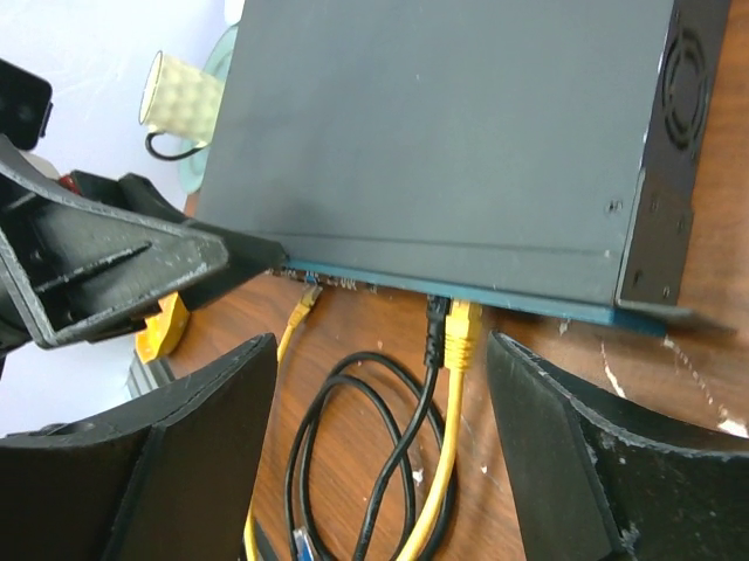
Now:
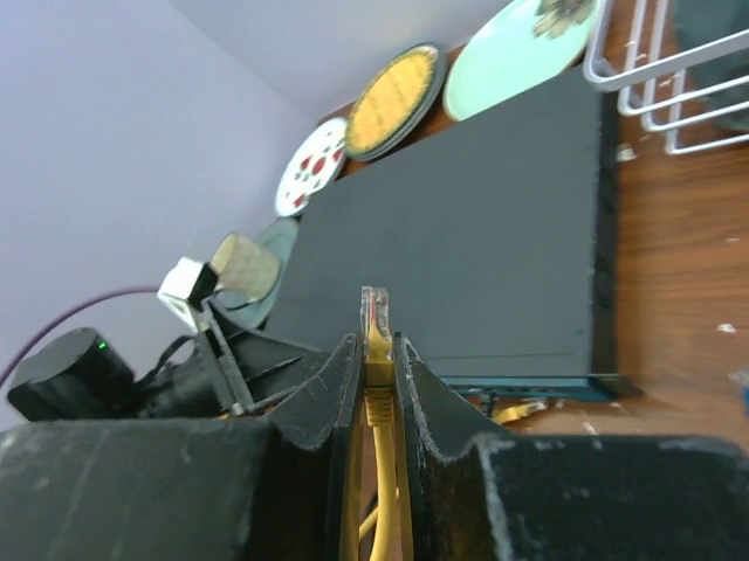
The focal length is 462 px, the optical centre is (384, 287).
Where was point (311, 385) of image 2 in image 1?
on the gripper
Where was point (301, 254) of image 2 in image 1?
[236, 75]
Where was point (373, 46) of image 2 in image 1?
out of view
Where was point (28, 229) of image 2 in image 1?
out of view
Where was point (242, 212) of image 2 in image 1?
[186, 22]
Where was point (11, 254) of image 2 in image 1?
out of view
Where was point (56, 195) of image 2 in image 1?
out of view
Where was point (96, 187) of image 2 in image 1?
out of view
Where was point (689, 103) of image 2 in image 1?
out of view
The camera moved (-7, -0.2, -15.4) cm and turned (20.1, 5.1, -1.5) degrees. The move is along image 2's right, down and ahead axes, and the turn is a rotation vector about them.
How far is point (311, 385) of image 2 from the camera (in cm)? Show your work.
In image 1: it moves with the camera, so can't triangulate
Depth ≈ 9.8 cm
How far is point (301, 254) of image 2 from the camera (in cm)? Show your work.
In image 1: (236, 75)
Lens distortion: small
Without the rotation = (236, 75) rotated by (-20.1, -5.1, 1.5) degrees = (208, 243)
Parallax in x = 208 - 301 = -93 px
Pixels from centre = 208 - 384 = -176 px
Depth = (focal length × move right - pixels from centre × move ahead) / parallax = (462 × (-7) - (-176) × (-15.4)) / (-93) = (-3234 - 2710.4) / (-93) = -5944.4 / (-93) = 63.9 cm
